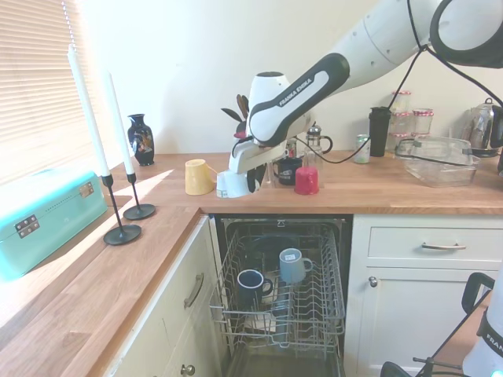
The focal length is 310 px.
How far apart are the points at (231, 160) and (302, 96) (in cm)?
28.9
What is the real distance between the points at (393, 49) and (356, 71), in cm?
6.5
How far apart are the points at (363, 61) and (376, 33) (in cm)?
4.7
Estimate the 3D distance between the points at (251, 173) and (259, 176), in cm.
3.5
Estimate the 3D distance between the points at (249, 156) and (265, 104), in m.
0.201
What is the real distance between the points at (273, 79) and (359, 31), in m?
0.235
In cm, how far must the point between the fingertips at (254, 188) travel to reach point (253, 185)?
3.0
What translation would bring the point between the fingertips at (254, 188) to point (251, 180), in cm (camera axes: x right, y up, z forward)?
-1.0, 2.3, -3.5
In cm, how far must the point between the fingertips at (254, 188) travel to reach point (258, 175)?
4.7
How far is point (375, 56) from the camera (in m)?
0.541
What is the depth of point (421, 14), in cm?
47.7
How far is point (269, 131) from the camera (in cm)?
66.8
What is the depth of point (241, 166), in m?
0.829
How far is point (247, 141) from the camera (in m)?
0.818
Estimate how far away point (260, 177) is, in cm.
93.4
